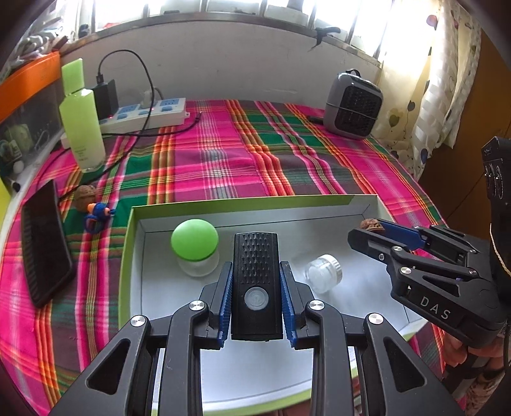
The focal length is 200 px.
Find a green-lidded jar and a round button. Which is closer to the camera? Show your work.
Green-lidded jar: at (195, 246), depth ≈ 12.6 cm
Round button: at (256, 299), depth ≈ 9.8 cm
Compare the depths: 9.8 < 12.6
Answer: round button
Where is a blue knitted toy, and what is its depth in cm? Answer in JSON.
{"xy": [97, 213], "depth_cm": 14.2}
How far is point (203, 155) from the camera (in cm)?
23.4
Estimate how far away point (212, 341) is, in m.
0.065
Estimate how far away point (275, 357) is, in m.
0.114
